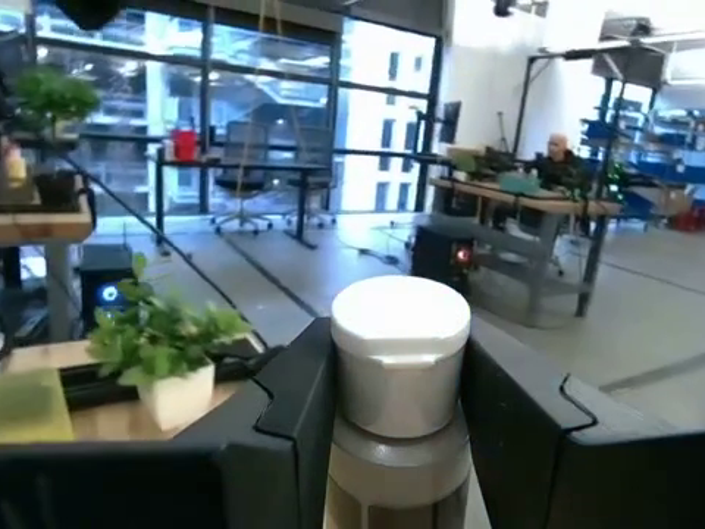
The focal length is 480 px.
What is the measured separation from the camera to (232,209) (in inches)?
187.13

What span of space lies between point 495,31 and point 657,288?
9.589 feet

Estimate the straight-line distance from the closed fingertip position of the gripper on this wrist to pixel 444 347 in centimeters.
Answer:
2.2

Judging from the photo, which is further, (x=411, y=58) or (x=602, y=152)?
(x=411, y=58)

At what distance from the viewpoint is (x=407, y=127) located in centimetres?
528.2

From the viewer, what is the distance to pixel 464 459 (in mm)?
96

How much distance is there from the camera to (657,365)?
2528 mm

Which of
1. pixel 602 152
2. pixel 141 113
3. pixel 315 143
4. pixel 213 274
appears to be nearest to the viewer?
pixel 602 152

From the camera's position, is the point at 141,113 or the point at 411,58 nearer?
the point at 141,113

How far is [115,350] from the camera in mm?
465

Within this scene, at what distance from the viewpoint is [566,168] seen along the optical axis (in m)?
3.237

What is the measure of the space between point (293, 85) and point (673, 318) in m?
3.822

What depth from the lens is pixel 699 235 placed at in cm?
536.0

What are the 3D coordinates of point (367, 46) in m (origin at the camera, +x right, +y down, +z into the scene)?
(0.160, -2.272, 4.953)

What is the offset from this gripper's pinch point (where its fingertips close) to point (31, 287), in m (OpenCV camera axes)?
(-1.649, 0.098, 2.331)

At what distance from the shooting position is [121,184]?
4227mm

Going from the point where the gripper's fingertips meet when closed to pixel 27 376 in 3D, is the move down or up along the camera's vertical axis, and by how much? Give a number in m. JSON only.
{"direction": "down", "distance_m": 0.099}

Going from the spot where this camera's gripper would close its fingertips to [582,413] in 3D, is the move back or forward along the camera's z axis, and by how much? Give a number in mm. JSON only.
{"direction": "back", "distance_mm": 44}

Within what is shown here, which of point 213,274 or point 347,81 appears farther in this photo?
point 347,81

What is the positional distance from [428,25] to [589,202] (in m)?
3.112

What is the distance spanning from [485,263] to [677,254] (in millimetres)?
2646

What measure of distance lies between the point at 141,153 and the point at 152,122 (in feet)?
0.958

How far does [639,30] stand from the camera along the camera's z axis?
15.309ft

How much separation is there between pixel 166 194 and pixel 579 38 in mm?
4329

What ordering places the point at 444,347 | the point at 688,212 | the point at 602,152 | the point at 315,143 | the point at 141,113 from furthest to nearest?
the point at 688,212 > the point at 315,143 > the point at 141,113 > the point at 602,152 > the point at 444,347

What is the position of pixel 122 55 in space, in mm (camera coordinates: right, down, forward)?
(-1958, -1783, 4056)

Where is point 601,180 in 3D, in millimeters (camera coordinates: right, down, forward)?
(1637, -556, 3107)
